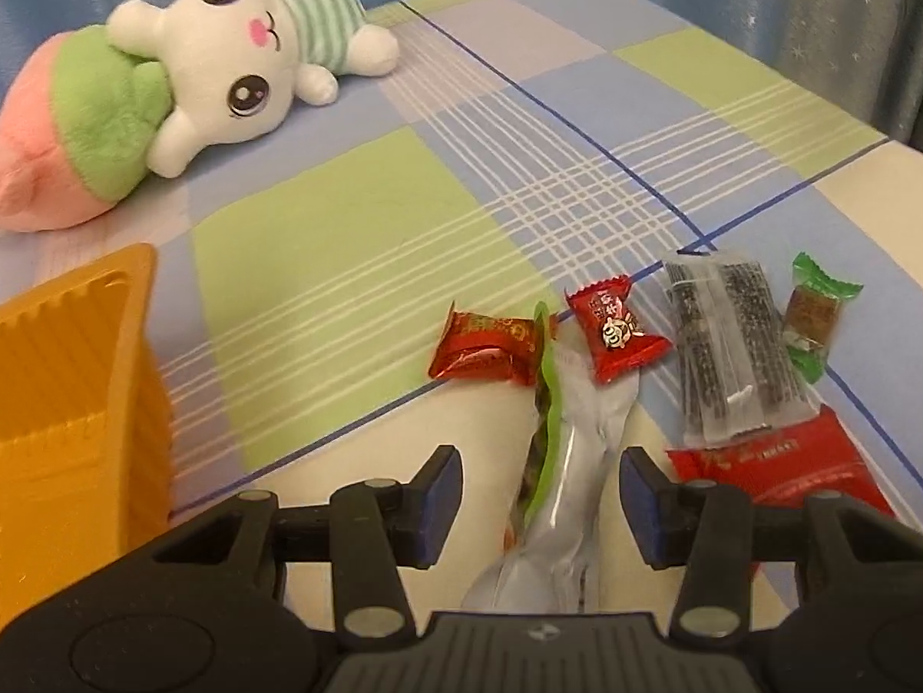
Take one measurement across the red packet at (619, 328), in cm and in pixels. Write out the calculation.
Real size: about 3.7 cm
Opposite edges: (600, 281), (636, 367)
Size in the image = sqrt((636 - 600)^2 + (367 - 281)^2) = 93 px
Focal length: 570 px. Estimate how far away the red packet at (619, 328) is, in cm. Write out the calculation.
Depth = focal length * real size / size in the image = 570 * 3.7 / 93 = 22.7 cm
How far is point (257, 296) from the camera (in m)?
0.252
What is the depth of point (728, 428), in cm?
17.7
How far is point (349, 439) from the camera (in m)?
0.206
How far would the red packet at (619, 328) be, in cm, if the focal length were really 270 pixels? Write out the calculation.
Depth = focal length * real size / size in the image = 270 * 3.7 / 93 = 10.7 cm
